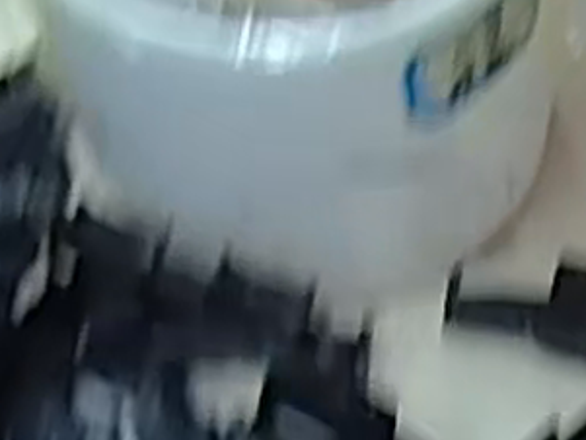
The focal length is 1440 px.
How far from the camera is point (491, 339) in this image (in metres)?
0.247

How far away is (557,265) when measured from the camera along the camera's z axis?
255 millimetres

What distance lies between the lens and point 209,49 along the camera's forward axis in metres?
0.200

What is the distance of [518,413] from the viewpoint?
0.240m

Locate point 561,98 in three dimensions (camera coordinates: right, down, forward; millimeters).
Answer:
(52, -24, 274)

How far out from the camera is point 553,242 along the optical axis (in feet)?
0.844

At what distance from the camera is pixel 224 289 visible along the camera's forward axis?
241mm

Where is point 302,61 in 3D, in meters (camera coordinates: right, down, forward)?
(0.001, -0.022, 0.199)

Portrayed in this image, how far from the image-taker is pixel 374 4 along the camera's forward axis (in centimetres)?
19.9

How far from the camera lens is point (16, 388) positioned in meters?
0.233

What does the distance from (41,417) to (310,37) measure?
0.076 m

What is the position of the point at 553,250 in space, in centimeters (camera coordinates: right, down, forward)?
(4.7, 0.5, 25.6)

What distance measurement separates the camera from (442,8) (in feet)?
0.653
